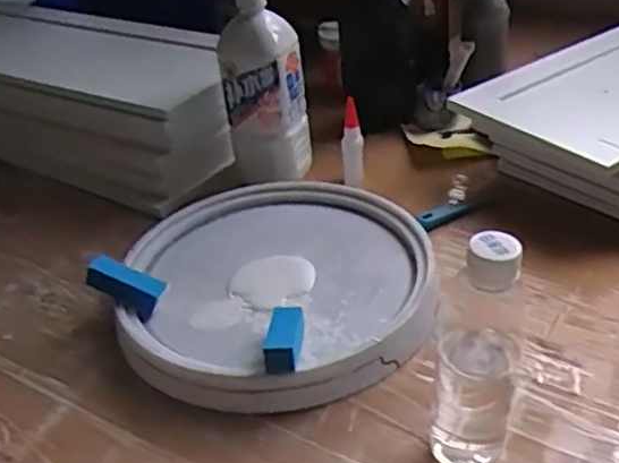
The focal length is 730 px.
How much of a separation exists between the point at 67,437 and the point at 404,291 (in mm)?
310

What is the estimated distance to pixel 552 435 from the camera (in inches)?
21.38

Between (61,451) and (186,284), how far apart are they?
0.20 m

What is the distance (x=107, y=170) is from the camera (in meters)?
1.45

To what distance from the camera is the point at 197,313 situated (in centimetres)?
67.5

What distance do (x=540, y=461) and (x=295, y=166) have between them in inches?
18.47

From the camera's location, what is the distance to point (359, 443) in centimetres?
55.6

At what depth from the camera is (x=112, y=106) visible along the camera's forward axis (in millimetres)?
1404

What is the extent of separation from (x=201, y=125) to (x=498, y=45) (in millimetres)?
438

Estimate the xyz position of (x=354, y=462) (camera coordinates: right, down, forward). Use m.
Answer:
(0.033, 0.172, 0.541)

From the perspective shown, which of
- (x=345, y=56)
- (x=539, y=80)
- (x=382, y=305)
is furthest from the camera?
(x=345, y=56)

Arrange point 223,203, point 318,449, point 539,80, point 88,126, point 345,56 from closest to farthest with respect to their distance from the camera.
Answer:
1. point 318,449
2. point 223,203
3. point 539,80
4. point 345,56
5. point 88,126

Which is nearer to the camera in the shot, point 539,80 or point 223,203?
point 223,203

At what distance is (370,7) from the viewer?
0.91 m

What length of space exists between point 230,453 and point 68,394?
0.16 m

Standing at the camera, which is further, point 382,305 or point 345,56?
point 345,56

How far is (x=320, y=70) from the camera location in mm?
1165

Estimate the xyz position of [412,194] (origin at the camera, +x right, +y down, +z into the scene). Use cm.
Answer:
(12.4, -4.5, 88.3)

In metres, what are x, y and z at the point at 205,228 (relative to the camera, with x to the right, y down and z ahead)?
(-0.108, -0.003, 0.777)

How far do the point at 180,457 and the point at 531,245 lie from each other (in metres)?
0.40

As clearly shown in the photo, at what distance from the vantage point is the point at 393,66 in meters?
0.93

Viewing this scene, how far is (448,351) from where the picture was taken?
49.5cm

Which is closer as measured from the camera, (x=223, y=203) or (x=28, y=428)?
(x=28, y=428)
